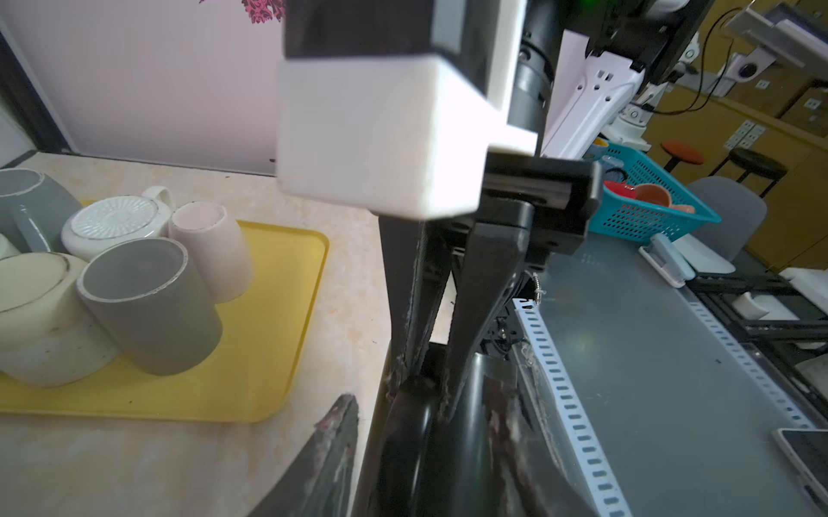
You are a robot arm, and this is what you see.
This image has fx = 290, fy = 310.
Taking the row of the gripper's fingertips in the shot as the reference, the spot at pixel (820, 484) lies below it.
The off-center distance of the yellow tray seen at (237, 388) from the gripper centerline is 19.1 centimeters to the left.
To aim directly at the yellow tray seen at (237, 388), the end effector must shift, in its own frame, down.
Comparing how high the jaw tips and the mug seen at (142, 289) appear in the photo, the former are lower.
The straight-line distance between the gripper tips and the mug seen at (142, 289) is 27.6 centimeters.
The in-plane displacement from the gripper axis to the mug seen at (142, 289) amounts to 23.0 centimeters to the left and 5.2 centimeters down.
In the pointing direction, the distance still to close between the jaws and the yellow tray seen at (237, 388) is 15.2 centimeters.
